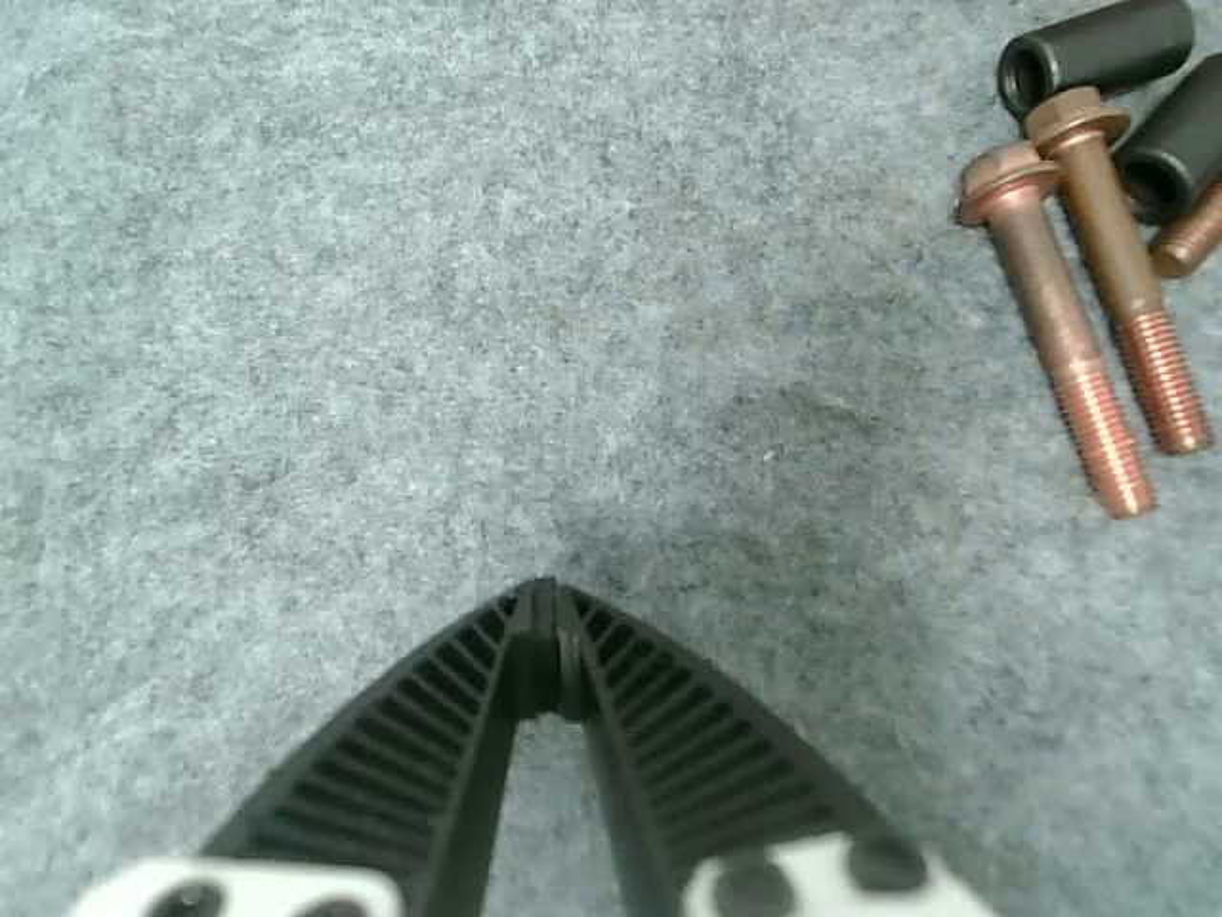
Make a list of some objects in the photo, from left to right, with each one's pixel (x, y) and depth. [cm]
- copper flange bolt: [1005, 190]; 17.0 cm
- copper flange bolt: [1074, 128]; 17.1 cm
- black cylindrical sleeve: [1123, 44]; 17.6 cm
- black cylindrical sleeve: [1175, 153]; 16.6 cm
- copper flange bolt: [1179, 251]; 17.2 cm

